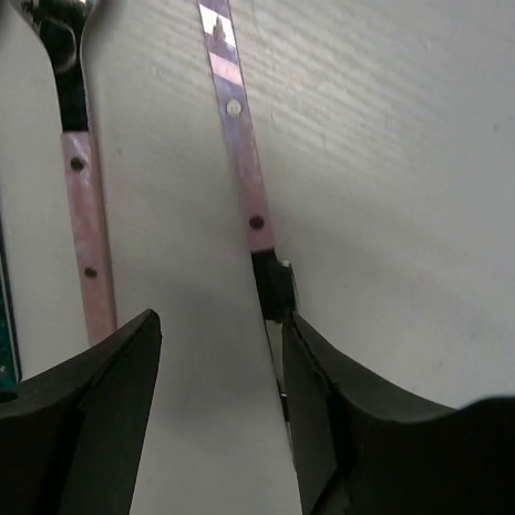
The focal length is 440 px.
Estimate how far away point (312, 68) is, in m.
0.170
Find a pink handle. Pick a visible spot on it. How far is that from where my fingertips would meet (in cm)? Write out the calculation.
Where the fingertips would meet: at (220, 320), depth ~ 14.9 cm
Pink handle: at (84, 183), depth ~ 17.9 cm
Ahead = object depth - fingertip depth = 17.9 - 14.9 = 3.0 cm
Right of the fingertips ~ -5.7 cm
Down from the fingertips ~ -5.3 cm
Distance = sqrt(ahead**2 + right**2 + down**2) = sqrt(3.0**2 + (-5.7)**2 + (-5.3)**2) = 8.3 cm
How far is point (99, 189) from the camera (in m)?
0.183
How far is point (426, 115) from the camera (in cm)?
17.4
